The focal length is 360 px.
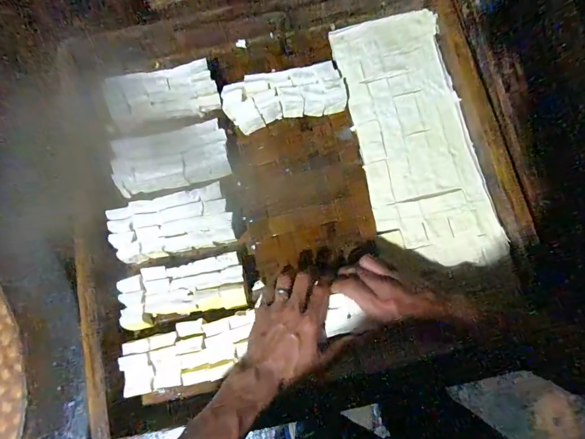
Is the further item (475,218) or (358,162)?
(358,162)

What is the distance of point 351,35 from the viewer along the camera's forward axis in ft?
1.989

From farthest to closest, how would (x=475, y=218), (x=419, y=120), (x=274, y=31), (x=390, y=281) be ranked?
(x=274, y=31), (x=419, y=120), (x=475, y=218), (x=390, y=281)

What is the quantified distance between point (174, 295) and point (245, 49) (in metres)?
0.423

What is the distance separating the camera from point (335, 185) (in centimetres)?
56.7

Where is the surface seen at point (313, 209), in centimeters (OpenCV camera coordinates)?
(3.2, -1.4, 55.6)

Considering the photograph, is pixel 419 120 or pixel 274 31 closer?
pixel 419 120

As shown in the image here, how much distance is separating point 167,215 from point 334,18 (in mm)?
439

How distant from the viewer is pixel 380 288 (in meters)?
0.424

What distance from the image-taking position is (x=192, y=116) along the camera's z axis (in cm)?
59.3

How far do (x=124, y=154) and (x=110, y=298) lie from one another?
209mm

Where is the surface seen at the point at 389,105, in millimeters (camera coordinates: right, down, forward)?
(153, -176, 570)

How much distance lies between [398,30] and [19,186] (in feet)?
2.697

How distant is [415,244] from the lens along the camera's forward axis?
505 millimetres

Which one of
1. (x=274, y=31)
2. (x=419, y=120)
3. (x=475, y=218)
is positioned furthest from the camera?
(x=274, y=31)

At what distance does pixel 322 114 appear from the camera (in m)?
0.589

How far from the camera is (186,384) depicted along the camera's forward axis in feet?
1.570

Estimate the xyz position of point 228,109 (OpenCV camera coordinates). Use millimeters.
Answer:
(-98, -169, 579)

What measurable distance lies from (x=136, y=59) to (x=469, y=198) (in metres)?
0.576

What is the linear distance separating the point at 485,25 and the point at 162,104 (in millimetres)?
535

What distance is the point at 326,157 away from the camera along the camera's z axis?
58.4 cm

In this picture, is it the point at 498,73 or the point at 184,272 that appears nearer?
the point at 184,272

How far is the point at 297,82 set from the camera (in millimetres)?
575
